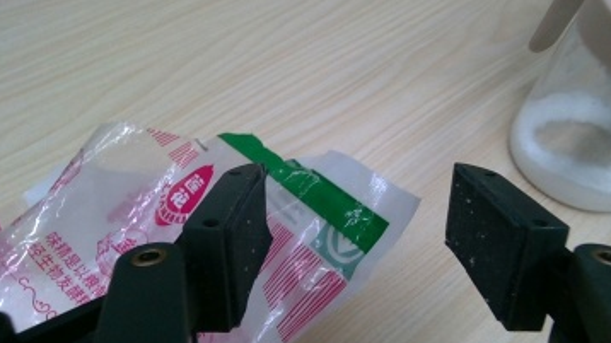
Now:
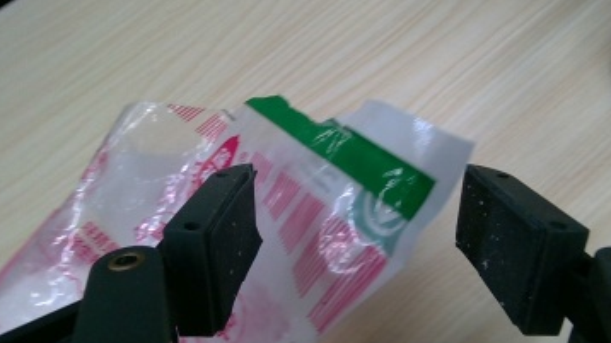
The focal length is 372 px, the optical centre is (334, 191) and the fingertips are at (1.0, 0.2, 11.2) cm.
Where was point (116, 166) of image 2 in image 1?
[88, 180]
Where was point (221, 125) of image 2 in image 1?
[192, 153]
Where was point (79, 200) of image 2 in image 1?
[44, 209]
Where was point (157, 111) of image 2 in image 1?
[135, 133]
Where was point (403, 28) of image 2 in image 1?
[352, 86]
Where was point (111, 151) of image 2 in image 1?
[85, 164]
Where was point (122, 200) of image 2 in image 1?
[88, 213]
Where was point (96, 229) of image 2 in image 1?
[60, 239]
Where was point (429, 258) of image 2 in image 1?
[364, 286]
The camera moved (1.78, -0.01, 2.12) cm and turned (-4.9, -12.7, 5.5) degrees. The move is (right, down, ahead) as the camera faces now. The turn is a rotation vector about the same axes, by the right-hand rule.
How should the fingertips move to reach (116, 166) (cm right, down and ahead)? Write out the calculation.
In image 1: (88, 180)
Lens distortion: small
With the camera's turn undone = (88, 180) rotated by (4.9, 12.7, -5.5) degrees = (191, 168)
Disparity in x = 191 - 116 = 75 px
Pixels from centre = 191 - 334 = -143 px
Depth = (focal length * move right - pixels from centre * move ahead) / disparity = (372 * 1.78 - (-143) * 2.12) / 75 = (662.16 - (-303.16)) / 75 = 965.32 / 75 = 12.9 cm
Right of the camera = (x - centre x) * depth / focal length = (116 - 334) * 12.9 / 372 = -7.6 cm
Down from the camera = (y - centre y) * depth / focal length = (166 - 191) * 12.9 / 372 = -0.9 cm
Offset = (right, down, depth) - fingertips = (-7.6, -0.9, 12.9) - (1.0, 0.2, 11.2) = (-8.6, -1.1, 1.7) cm
Between the fingers? no
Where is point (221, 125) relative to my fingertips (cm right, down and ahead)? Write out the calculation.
In image 1: (192, 153)
Lens distortion: small
With the camera's turn undone = (192, 153) rotated by (4.9, 12.7, -5.5) degrees = (275, 133)
Disparity in x = 275 - 221 = 54 px
Pixels from centre = 275 - 334 = -59 px
Depth = (focal length * move right - pixels from centre * move ahead) / disparity = (372 * 1.78 - (-59) * 2.12) / 54 = (662.16 - (-125.08)) / 54 = 787.24 / 54 = 14.6 cm
Right of the camera = (x - centre x) * depth / focal length = (221 - 334) * 14.6 / 372 = -4.4 cm
Down from the camera = (y - centre y) * depth / focal length = (125 - 191) * 14.6 / 372 = -2.6 cm
Offset = (right, down, depth) - fingertips = (-4.4, -2.6, 14.6) - (1.0, 0.2, 11.2) = (-5.4, -2.8, 3.4) cm
Between the fingers? no
